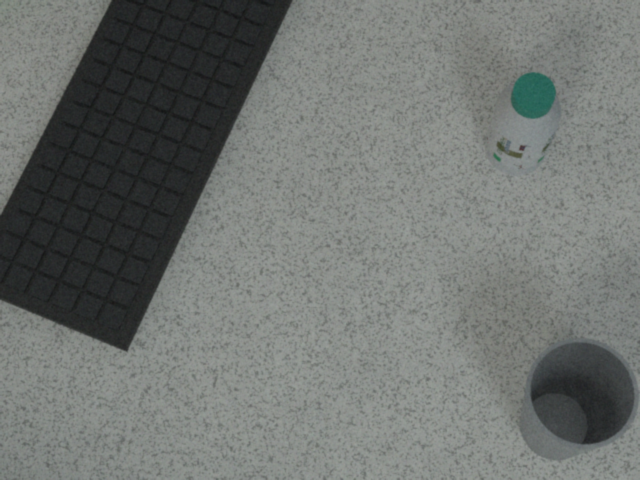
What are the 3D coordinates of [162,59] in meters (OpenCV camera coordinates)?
(-0.122, -0.140, 1.060)

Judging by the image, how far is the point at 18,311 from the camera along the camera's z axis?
101.4cm

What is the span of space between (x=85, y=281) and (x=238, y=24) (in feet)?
0.78

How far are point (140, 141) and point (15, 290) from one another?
0.15 meters

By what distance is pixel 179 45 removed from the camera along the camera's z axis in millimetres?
1063

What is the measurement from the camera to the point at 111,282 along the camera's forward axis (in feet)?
3.29

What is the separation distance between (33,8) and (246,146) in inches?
8.23

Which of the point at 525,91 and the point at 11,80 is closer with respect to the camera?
the point at 525,91

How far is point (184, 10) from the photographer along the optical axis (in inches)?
42.23

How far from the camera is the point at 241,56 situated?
3.477 ft

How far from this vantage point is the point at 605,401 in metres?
0.94

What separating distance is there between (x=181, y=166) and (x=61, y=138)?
9.5 centimetres

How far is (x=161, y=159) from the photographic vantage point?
1.03 meters

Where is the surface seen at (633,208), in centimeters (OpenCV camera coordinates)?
(23.7, -2.4, 103.7)

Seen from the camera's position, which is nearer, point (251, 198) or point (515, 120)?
point (515, 120)

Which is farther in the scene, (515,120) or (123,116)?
(123,116)

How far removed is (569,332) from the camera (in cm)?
100.7
